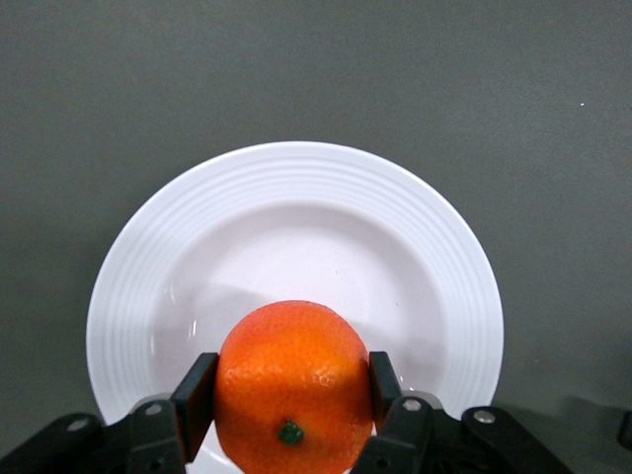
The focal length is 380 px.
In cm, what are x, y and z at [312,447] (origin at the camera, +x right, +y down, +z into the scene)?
(-0.2, 7.1, 13.1)

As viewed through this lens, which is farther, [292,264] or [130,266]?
[292,264]

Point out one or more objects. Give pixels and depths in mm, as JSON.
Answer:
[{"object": "plate", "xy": [296, 188], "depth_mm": 193}, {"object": "orange", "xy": [291, 381], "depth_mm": 132}]

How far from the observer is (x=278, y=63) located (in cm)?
20.8

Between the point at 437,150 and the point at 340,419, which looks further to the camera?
the point at 437,150

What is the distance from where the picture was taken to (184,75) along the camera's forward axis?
0.206m

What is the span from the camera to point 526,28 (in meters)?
0.211

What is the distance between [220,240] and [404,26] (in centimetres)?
15.4

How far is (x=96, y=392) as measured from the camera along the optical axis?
0.202m

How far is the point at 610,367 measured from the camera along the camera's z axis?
0.815 ft

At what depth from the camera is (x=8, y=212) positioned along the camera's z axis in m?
0.215

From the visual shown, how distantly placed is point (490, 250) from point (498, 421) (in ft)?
0.481

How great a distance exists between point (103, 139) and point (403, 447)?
0.212m

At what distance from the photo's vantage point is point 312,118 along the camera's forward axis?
0.213 m

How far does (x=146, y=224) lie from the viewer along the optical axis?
0.625ft

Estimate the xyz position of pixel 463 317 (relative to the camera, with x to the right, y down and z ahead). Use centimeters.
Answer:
(8.0, 4.2, 21.0)

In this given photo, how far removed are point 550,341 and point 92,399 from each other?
29.2 cm

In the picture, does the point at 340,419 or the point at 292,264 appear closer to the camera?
the point at 340,419
